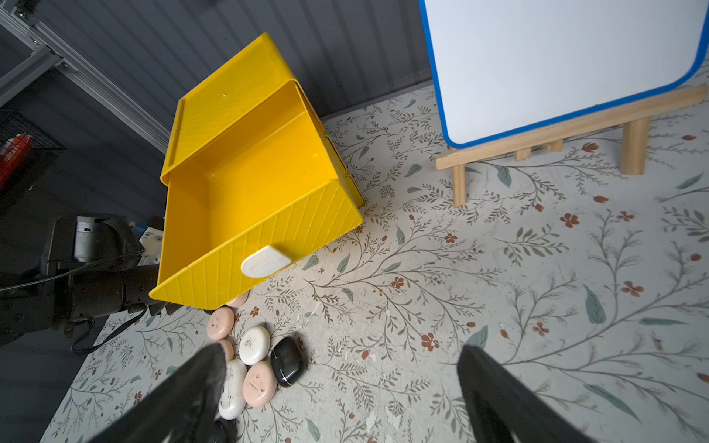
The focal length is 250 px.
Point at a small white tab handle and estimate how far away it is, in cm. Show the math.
Position in the image: (267, 260)
Edge pixels: (244, 274), (282, 252)
Apparent size = √((282 - 244)² + (274 - 252)²) = 44 px
Physical size ≈ 3.9 cm
Distance = focal length × physical size / apparent size = 250 × 3.9 / 44 = 22.2 cm
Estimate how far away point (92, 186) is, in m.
0.64
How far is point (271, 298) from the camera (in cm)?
42.3
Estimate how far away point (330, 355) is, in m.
0.33
